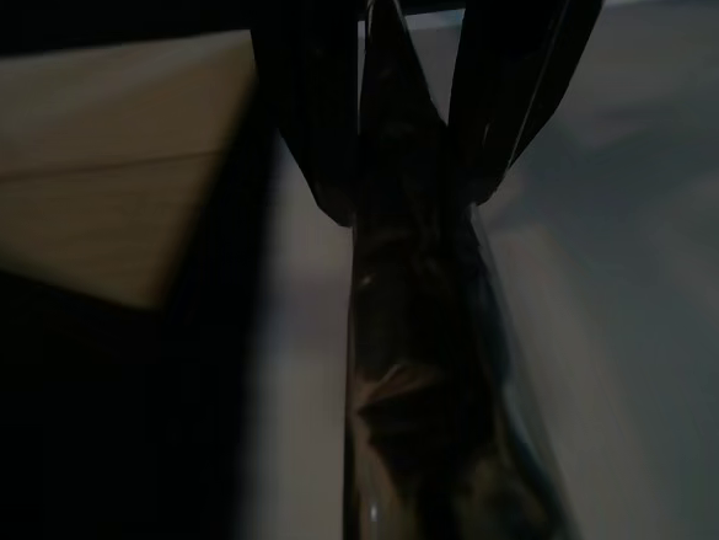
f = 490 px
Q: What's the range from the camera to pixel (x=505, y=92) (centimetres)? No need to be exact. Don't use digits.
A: Seven centimetres
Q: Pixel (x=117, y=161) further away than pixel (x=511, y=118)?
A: Yes
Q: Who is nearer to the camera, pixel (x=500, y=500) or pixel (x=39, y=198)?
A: Pixel (x=500, y=500)
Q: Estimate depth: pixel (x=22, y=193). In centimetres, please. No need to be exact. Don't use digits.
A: Eighty-one centimetres
